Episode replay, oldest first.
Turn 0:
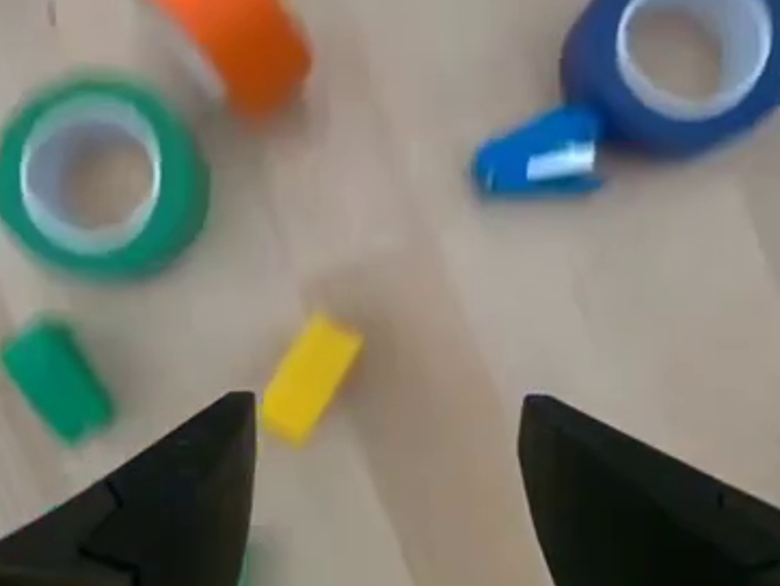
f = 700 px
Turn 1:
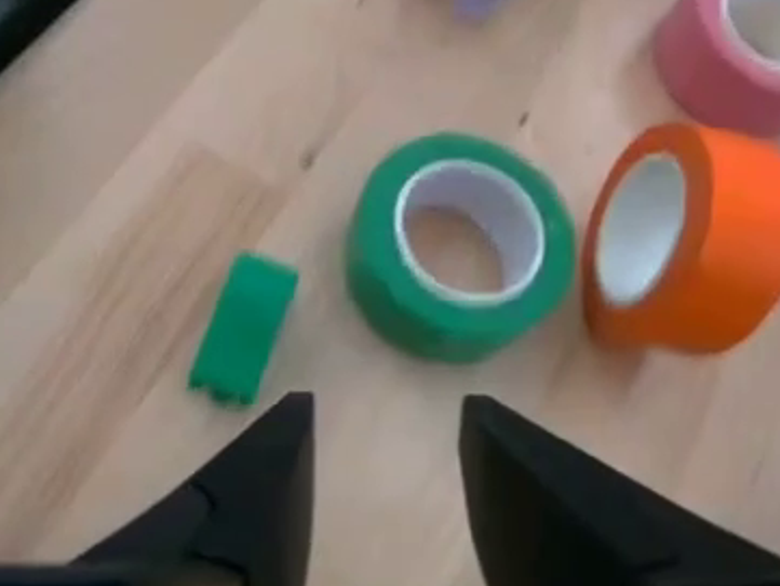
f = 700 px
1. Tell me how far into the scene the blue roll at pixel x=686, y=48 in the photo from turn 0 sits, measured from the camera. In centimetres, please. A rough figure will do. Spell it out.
Twenty-two centimetres.
